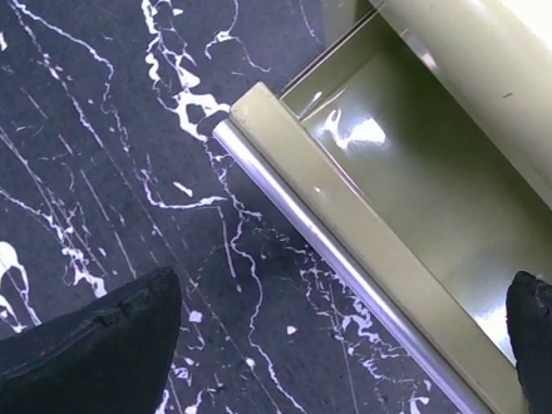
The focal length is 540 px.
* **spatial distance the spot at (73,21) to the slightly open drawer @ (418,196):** 190 mm
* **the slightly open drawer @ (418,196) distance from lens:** 211 mm
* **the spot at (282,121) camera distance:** 127 mm
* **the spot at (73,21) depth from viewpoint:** 281 mm
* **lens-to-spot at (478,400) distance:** 125 mm
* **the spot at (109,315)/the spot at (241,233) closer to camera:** The spot at (109,315)
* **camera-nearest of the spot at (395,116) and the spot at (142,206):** The spot at (395,116)
